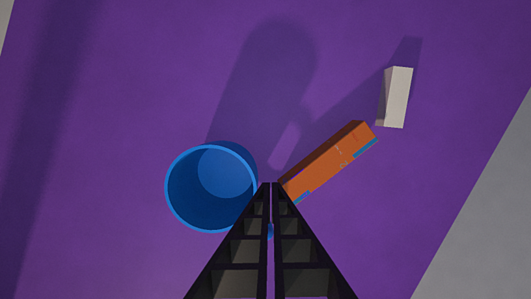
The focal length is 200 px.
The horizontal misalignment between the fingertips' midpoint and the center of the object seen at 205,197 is 5.2 cm.
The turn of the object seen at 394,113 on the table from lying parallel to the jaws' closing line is 85°.
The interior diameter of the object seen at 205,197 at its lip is 7.2 cm.
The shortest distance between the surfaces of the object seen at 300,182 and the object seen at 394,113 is 1.7 cm.
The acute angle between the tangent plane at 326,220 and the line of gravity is 90°.
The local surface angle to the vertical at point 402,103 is 90°.
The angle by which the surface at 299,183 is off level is 0°.
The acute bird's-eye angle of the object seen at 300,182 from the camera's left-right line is 40°.
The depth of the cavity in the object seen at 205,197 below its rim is 5.9 cm.
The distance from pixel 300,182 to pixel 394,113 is 12.2 cm.
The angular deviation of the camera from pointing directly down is 10°.
